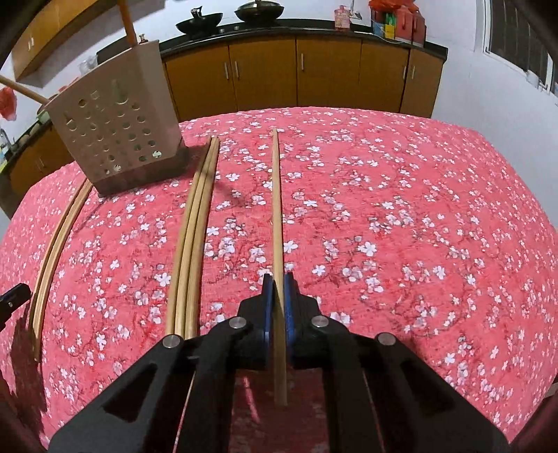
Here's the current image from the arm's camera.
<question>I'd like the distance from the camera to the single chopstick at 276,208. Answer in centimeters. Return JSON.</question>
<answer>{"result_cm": 17}</answer>
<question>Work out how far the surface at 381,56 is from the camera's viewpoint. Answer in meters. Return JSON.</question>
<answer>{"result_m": 0.93}</answer>
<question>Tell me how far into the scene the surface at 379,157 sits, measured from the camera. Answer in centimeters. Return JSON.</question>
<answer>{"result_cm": 21}</answer>
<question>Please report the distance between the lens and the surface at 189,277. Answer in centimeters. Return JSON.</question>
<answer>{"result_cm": 13}</answer>
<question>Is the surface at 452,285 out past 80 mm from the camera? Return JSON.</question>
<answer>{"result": true}</answer>
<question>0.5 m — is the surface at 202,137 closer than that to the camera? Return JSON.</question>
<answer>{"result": true}</answer>
